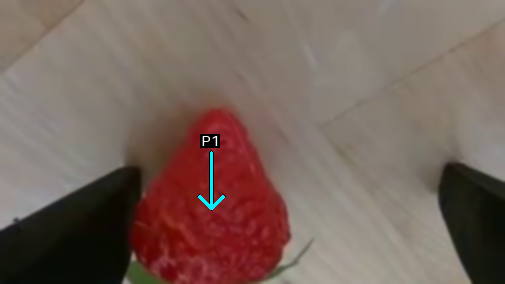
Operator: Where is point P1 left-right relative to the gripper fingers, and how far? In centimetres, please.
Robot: 1.7 centimetres to the left.
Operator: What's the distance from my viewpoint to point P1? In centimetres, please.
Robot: 8.8 centimetres.
